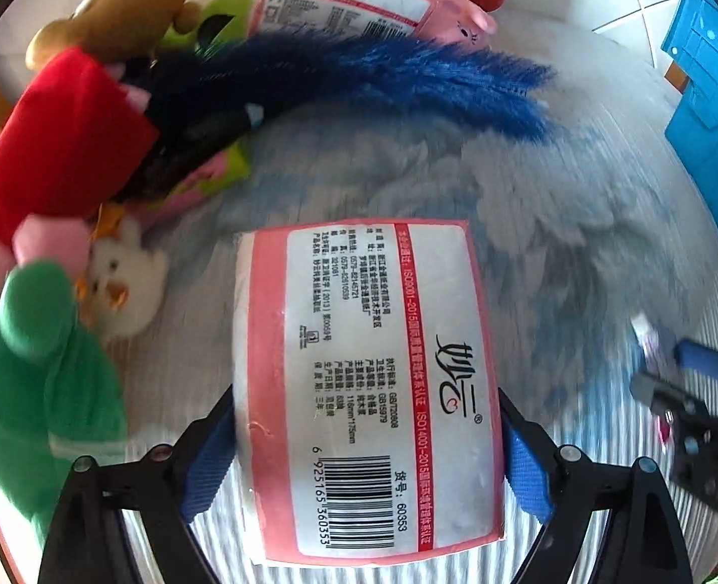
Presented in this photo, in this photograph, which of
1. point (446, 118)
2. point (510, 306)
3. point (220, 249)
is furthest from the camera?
point (446, 118)

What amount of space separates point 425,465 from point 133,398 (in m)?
0.149

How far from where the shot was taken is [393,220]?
0.344 ft

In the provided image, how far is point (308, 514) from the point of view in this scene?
7.3cm

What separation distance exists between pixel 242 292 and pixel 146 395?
0.095m

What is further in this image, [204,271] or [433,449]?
[204,271]

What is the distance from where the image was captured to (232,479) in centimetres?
11.0

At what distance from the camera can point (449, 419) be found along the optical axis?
0.083 meters

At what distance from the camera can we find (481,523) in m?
0.071

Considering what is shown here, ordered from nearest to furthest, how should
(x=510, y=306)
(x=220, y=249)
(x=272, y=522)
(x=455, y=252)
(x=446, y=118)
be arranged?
(x=272, y=522) < (x=455, y=252) < (x=510, y=306) < (x=220, y=249) < (x=446, y=118)

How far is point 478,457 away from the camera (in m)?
0.079

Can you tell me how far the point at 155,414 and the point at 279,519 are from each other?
0.311ft

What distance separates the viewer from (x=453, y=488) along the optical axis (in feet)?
0.247

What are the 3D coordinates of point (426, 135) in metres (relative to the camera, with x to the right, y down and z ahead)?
(0.042, -0.099, 0.174)

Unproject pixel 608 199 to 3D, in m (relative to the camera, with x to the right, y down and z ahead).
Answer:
(0.167, -0.065, 0.151)

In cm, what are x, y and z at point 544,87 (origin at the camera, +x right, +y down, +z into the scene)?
(16.3, -18.4, 19.3)

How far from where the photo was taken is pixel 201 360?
0.431 feet

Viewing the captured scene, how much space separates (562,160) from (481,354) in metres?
0.168

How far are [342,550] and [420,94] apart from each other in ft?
0.819

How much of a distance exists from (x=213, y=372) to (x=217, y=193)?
0.107 metres

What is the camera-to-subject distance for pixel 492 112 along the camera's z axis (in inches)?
6.99

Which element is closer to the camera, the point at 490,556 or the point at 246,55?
the point at 490,556

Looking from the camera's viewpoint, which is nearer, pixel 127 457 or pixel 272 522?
pixel 272 522
